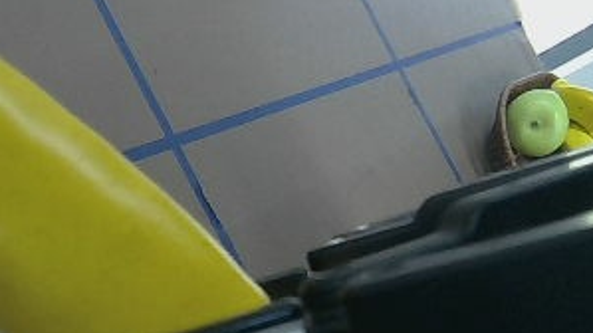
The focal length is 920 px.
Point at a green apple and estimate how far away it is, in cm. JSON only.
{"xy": [538, 111], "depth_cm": 106.4}
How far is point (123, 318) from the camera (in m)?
0.15
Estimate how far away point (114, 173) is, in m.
0.16
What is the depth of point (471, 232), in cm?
13.3
